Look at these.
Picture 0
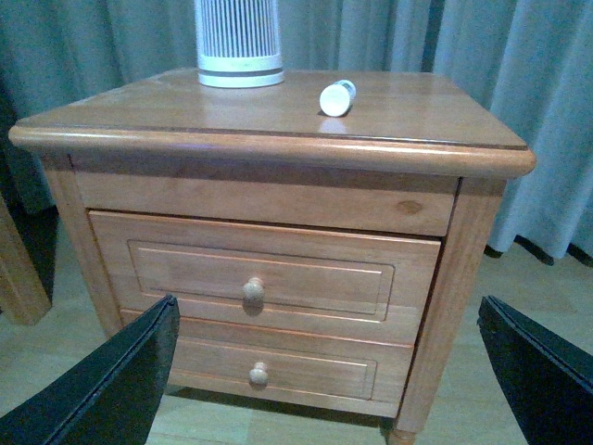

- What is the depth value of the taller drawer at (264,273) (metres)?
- around 0.413m
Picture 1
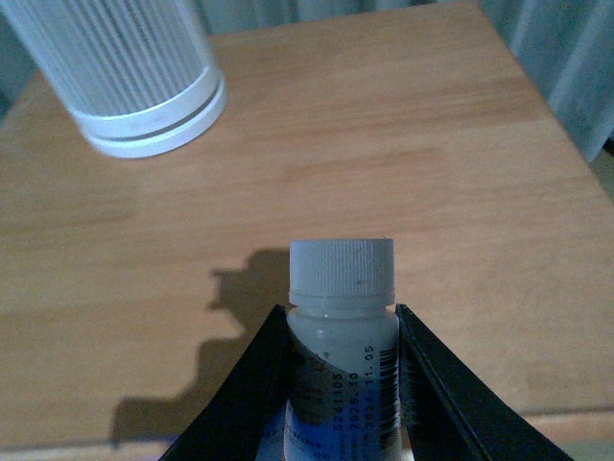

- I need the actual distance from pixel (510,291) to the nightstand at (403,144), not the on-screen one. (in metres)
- around 0.127m
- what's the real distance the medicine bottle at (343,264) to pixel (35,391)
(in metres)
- around 0.204m
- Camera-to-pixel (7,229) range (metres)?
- around 0.273m
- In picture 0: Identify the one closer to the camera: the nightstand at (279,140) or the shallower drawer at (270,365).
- the nightstand
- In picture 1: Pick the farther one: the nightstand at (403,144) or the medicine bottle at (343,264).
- the nightstand
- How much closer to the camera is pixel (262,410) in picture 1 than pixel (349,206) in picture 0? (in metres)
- 0.287m
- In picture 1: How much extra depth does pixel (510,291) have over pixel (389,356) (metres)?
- around 0.117m
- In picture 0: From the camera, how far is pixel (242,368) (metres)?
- around 0.512m
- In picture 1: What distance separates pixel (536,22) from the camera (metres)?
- around 0.641m
